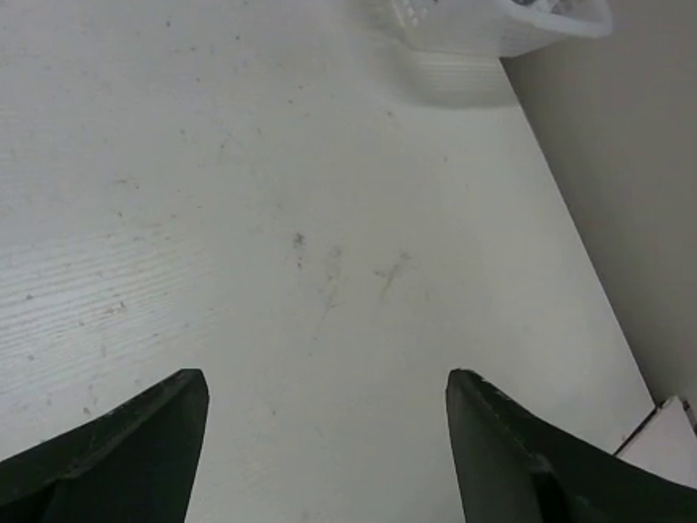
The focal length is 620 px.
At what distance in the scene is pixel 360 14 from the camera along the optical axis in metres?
0.548

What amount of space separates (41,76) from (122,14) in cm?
7.6

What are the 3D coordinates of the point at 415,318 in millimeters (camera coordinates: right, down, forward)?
(49, 43, 453)

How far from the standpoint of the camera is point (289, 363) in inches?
14.43

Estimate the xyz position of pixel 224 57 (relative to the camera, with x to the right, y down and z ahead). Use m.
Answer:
(-0.083, -0.137, 0.425)

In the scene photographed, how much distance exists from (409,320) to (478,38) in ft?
0.980

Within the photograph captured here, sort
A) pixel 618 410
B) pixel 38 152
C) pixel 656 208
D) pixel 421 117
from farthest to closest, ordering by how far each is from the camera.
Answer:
pixel 656 208 > pixel 618 410 > pixel 421 117 > pixel 38 152

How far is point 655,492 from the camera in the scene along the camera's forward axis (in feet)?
0.234

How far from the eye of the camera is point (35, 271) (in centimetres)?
29.1

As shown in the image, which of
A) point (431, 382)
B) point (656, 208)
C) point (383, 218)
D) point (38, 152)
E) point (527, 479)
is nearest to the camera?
point (527, 479)

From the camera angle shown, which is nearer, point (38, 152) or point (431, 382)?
point (38, 152)

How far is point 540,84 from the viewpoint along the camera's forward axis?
72.4 centimetres

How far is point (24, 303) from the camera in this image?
28.2cm

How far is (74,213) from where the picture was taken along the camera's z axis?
0.315m

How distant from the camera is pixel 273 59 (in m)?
0.456

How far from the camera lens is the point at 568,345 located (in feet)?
1.897

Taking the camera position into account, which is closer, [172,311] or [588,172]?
[172,311]

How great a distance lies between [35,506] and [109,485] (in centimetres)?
2.0

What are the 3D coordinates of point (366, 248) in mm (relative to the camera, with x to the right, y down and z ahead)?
(13, -9, 447)

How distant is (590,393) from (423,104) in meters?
0.310

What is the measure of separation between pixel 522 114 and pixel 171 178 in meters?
0.448

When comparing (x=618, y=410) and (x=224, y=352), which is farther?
(x=618, y=410)

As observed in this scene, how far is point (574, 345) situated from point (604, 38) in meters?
0.333
